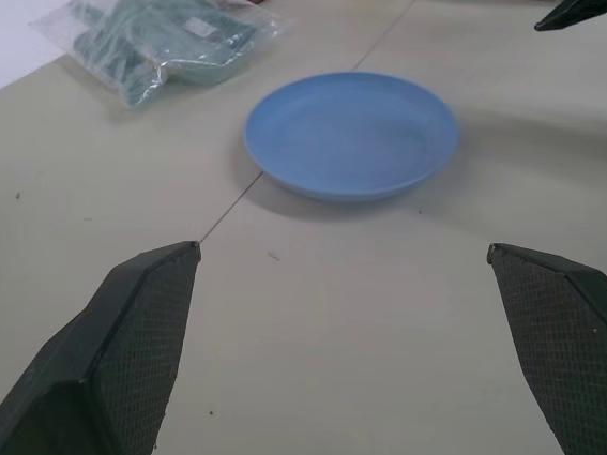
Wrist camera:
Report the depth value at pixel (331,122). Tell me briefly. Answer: 414 millimetres from the camera.
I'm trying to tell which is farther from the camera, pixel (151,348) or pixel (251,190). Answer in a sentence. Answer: Pixel (251,190) lies farther out.
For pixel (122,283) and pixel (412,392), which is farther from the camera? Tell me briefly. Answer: pixel (412,392)
